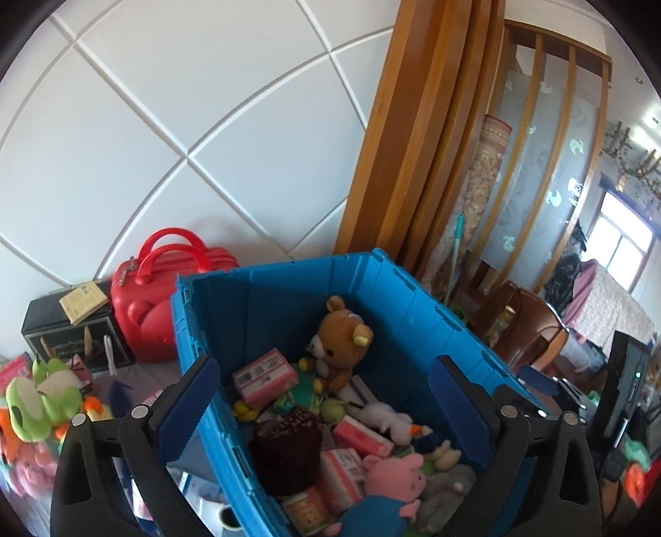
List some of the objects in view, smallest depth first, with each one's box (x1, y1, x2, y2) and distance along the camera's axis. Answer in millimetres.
- pink and white box: [317, 448, 366, 516], 316 mm
- red handbag: [111, 228, 239, 362], 393 mm
- pink and white box: [333, 416, 394, 458], 413 mm
- blue plastic bin: [172, 250, 531, 537], 437 mm
- white plush toy: [358, 402, 423, 446], 452 mm
- pink and white box: [233, 349, 299, 410], 460 mm
- brown teddy bear: [298, 295, 373, 394], 463 mm
- green plush toy: [320, 398, 348, 426], 477 mm
- brown wooden chair: [468, 282, 569, 375], 832 mm

